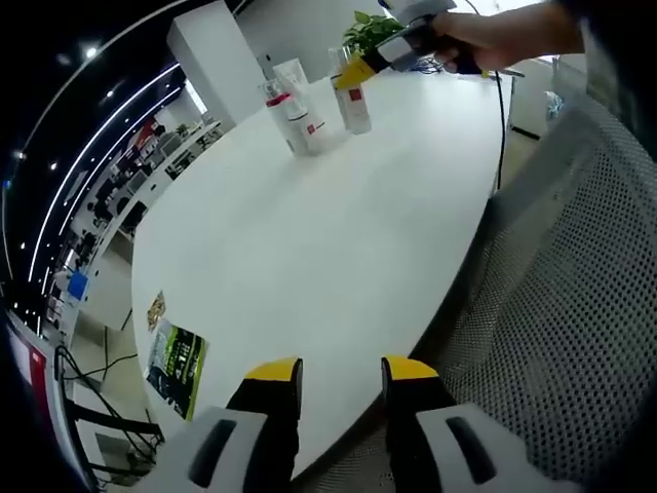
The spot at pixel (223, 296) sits 24.4 cm from the camera.
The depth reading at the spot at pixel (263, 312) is 21.1 cm.
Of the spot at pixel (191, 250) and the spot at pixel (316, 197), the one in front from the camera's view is the spot at pixel (316, 197).
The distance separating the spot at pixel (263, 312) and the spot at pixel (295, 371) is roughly 13.3 cm.
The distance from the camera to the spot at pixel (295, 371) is 9.1 cm.
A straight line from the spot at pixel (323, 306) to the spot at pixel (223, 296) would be 14.0 cm long.
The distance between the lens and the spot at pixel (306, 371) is 16.6 cm.
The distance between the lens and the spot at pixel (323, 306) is 19.5 cm.
